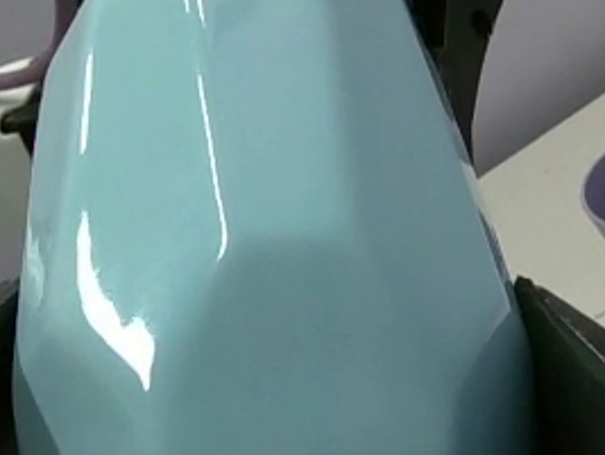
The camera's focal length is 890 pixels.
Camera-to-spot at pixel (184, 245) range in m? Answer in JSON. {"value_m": 0.112}
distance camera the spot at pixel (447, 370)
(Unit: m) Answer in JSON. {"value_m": 0.112}
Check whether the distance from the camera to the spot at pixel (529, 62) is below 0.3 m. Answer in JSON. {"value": false}
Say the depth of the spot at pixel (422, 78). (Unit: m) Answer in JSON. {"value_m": 0.145}
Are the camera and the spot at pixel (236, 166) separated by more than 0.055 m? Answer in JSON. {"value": true}
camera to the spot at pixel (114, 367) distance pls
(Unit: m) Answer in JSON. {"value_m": 0.106}
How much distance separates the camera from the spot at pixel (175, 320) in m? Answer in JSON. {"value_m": 0.107}
